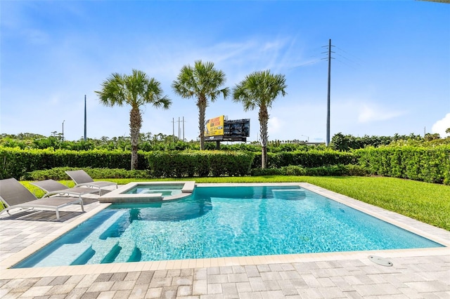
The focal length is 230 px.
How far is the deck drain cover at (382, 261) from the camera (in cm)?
360.7
